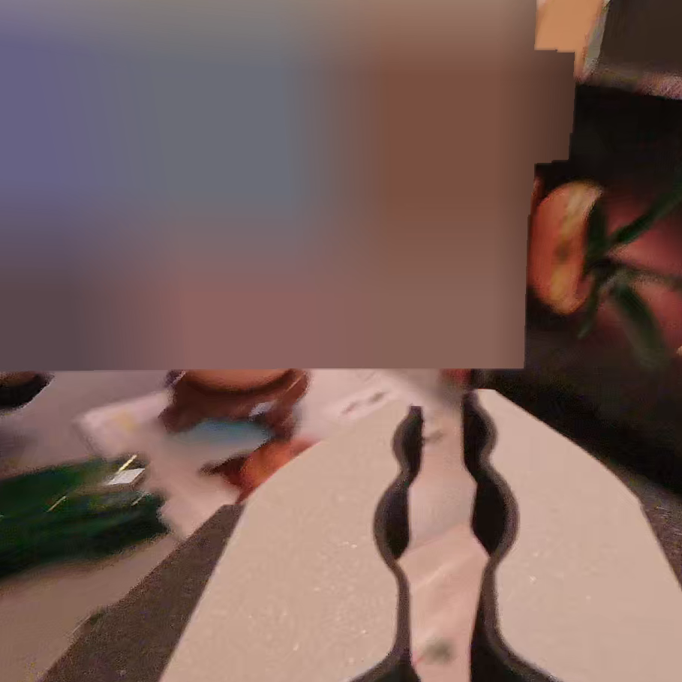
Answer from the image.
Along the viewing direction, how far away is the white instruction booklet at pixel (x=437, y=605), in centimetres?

Close to 23.5 centimetres.

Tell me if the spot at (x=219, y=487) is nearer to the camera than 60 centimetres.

yes

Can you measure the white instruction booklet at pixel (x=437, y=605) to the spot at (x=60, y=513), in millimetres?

Looks like 166 millimetres.

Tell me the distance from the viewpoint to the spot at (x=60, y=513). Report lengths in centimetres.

The spot at (x=60, y=513) sits about 27.5 centimetres away.

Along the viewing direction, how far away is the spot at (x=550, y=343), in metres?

Its depth is about 0.336 metres.

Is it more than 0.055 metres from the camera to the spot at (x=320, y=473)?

yes

